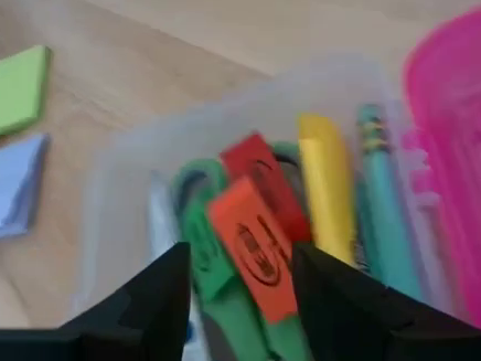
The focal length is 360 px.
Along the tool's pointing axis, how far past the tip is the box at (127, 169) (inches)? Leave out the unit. 4.2
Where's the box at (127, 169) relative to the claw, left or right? left
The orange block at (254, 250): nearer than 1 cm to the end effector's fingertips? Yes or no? no
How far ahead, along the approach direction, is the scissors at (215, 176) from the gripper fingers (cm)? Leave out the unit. 5.8
